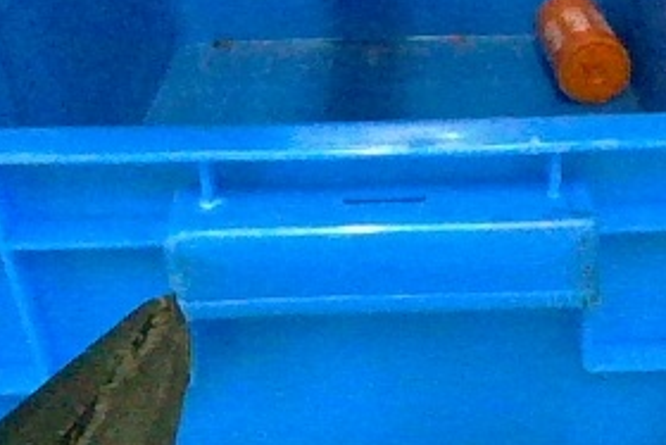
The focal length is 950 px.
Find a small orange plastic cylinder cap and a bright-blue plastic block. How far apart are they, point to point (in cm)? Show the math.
Small orange plastic cylinder cap: pixel (588, 60), depth ~ 55.4 cm
Bright-blue plastic block: pixel (229, 67), depth ~ 62.2 cm
Offset in the image plane ~ 22.5 cm
Depth offset = 62.2 - 55.4 = 6.8 cm
Straight-line distance = sqrt(offset in the image plane**2 + depth offset**2) = sqrt(22.5**2 + 6.8**2) = 23.5 cm
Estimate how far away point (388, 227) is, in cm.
22.0
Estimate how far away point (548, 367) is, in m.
0.26
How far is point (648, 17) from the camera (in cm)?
54.1
